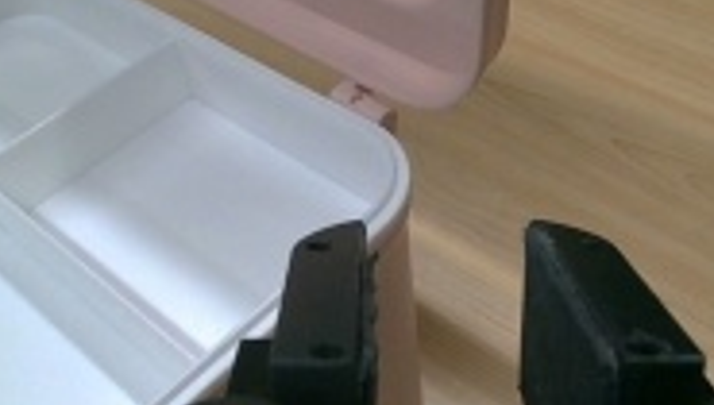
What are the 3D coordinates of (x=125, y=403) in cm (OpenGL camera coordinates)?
(-5.7, -4.9, -20.6)

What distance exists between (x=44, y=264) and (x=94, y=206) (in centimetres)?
3.1

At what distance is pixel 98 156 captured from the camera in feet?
0.87

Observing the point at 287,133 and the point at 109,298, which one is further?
the point at 287,133

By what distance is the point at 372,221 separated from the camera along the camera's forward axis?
0.668ft

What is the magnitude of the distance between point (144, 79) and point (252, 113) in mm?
37

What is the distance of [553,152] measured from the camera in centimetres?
39.5

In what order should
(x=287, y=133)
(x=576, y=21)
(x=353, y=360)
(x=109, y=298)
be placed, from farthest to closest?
(x=576, y=21) → (x=287, y=133) → (x=109, y=298) → (x=353, y=360)

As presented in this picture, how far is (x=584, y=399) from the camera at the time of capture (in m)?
0.08

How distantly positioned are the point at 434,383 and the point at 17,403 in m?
0.16

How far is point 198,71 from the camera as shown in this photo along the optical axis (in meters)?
0.27

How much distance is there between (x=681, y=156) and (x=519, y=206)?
0.08 m

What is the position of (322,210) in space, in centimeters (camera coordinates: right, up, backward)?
(-1.0, -0.2, -24.0)

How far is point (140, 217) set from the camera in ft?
0.81

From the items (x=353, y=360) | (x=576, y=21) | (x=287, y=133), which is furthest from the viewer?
(x=576, y=21)

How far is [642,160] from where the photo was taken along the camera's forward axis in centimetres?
38.6

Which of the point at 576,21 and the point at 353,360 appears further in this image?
the point at 576,21

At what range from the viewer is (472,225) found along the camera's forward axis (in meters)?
0.37

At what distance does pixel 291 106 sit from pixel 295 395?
17.6 centimetres

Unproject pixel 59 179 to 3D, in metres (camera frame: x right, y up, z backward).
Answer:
(-0.090, 0.007, -0.258)

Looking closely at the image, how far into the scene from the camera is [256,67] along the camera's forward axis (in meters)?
0.25

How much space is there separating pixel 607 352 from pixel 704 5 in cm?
43.6

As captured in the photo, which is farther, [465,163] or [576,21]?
[576,21]
